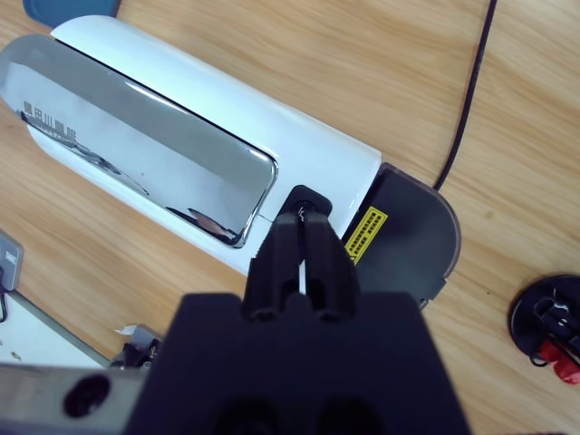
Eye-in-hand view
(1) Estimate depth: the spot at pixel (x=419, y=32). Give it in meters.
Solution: about 0.285 meters
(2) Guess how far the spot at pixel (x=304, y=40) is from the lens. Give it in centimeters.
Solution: about 31.0 centimeters
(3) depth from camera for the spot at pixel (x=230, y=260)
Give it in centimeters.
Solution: about 14.4 centimeters
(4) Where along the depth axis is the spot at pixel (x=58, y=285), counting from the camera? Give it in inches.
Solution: about 18.1 inches
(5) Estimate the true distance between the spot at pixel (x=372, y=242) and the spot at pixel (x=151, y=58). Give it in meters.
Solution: about 0.159 meters
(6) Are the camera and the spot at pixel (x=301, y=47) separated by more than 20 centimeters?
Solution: yes
